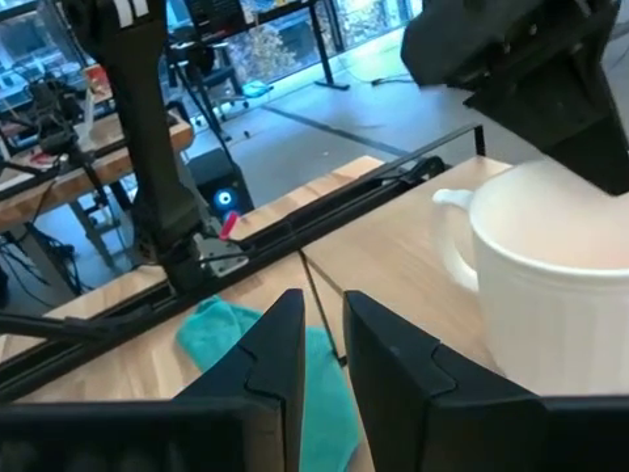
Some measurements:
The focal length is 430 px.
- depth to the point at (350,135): 3277 mm
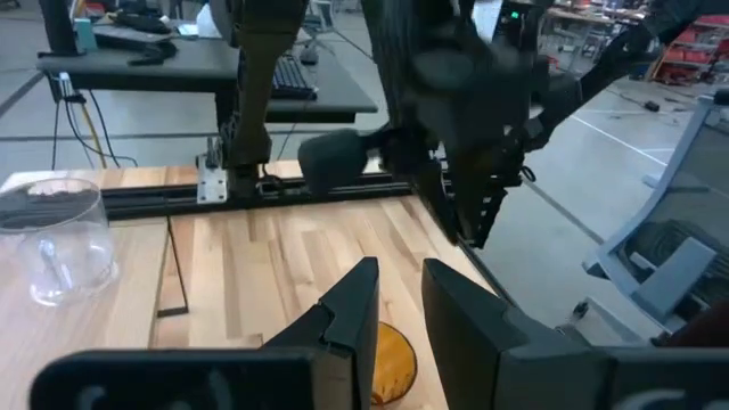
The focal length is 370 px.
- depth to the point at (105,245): 519 mm
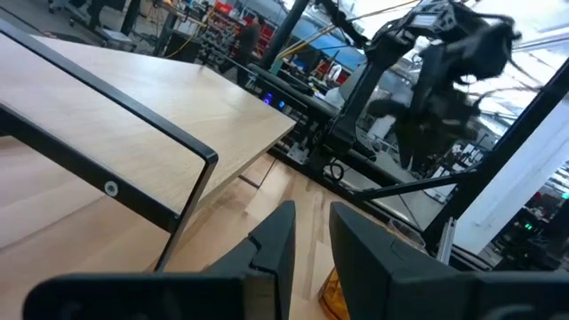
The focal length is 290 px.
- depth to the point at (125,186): 144 mm
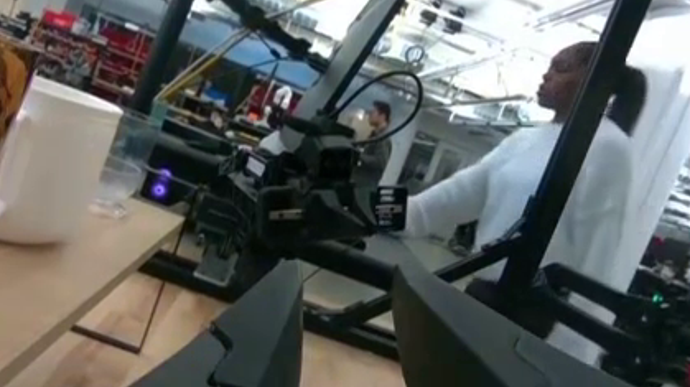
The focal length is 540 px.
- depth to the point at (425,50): 4834 mm
